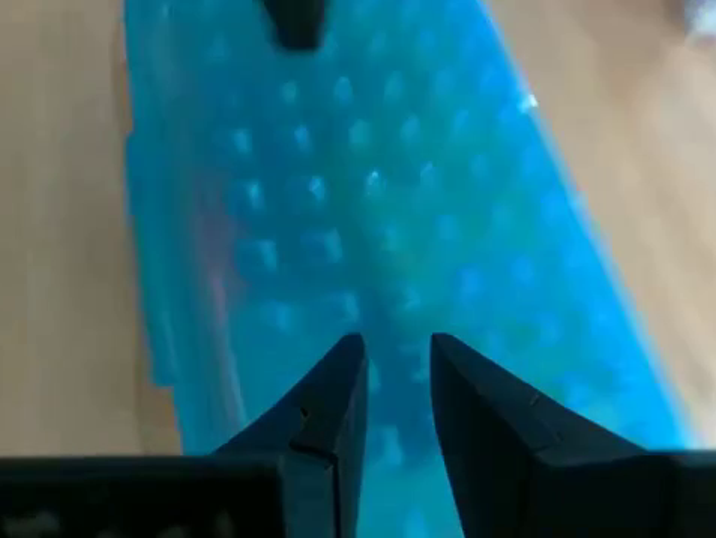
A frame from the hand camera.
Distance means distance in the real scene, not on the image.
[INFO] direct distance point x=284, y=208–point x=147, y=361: 72 mm
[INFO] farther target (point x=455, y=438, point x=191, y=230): point x=191, y=230
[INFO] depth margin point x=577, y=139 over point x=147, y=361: 94 mm
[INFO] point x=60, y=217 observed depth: 182 mm
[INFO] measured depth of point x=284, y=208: 184 mm
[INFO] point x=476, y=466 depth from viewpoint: 78 mm
